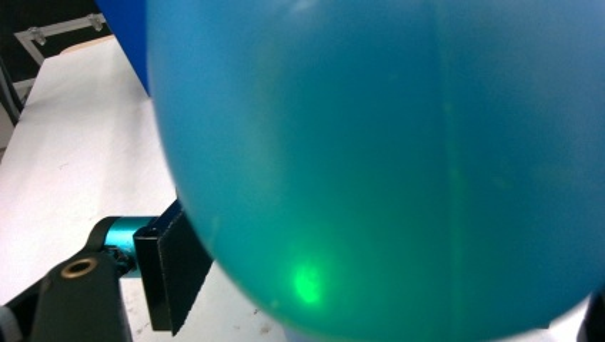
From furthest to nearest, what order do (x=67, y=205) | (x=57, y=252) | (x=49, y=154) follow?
(x=49, y=154)
(x=67, y=205)
(x=57, y=252)

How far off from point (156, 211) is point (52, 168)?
0.127 m

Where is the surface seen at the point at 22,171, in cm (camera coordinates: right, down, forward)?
(-24.5, 0.1, 26.9)

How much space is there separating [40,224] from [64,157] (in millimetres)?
77

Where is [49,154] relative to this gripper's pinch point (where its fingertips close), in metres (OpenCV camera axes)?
(-0.241, -0.021, 0.170)

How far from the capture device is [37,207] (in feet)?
0.778

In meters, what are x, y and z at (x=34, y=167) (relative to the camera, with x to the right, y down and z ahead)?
(-0.235, -0.003, 0.271)

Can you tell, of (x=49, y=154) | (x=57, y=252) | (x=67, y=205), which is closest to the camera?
(x=57, y=252)

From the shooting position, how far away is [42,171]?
0.266 m

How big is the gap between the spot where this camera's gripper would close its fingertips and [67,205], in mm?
225

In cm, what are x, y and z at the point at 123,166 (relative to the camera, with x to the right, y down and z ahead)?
(-15.0, -0.4, 26.0)

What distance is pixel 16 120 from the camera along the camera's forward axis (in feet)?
1.095

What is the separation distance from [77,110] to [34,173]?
0.094 metres

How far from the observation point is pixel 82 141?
290 millimetres

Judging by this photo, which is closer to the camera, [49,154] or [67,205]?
[67,205]

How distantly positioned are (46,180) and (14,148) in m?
0.077

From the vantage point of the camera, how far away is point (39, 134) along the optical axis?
1.009 ft

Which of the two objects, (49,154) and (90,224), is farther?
(49,154)

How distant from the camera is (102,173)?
0.841ft

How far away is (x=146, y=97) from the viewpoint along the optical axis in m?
0.332

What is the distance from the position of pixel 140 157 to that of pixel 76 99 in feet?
0.529

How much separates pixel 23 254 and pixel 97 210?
0.050m

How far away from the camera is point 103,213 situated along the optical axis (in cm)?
22.6

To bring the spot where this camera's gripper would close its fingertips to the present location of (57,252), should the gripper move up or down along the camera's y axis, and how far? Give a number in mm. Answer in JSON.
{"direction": "down", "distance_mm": 49}

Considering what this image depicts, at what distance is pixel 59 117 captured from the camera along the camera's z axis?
326mm
